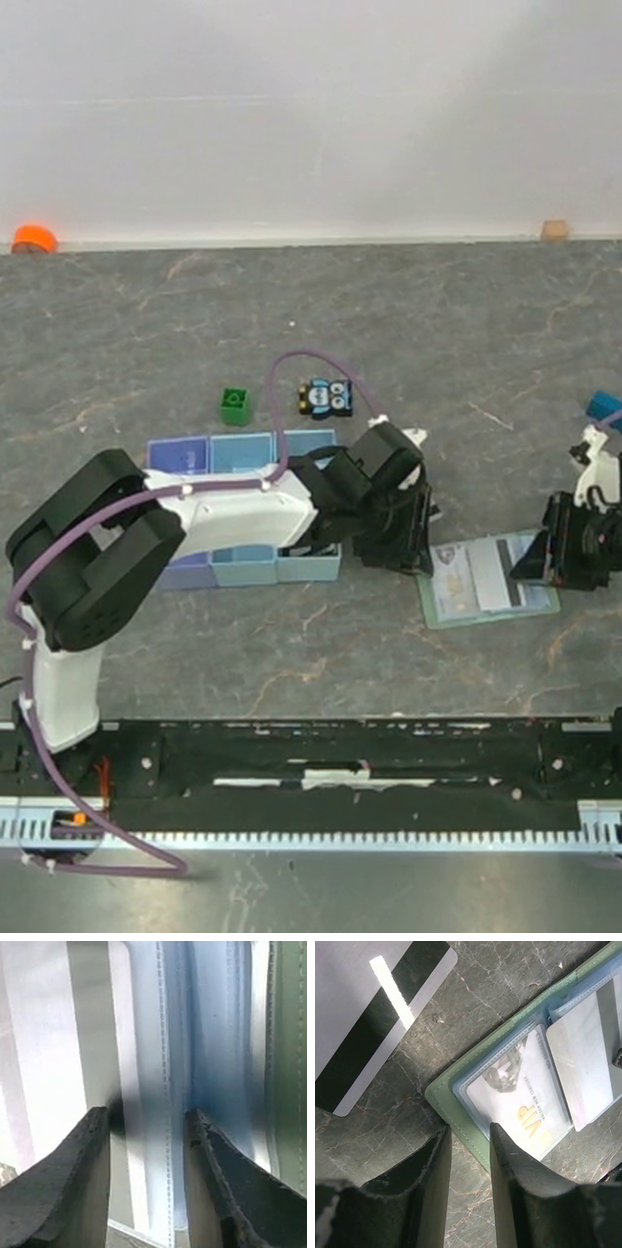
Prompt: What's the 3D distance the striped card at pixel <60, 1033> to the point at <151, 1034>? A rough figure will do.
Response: ~3 centimeters

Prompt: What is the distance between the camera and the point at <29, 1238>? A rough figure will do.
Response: ~7 centimeters

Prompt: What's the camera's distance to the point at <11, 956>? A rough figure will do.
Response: ~15 centimeters

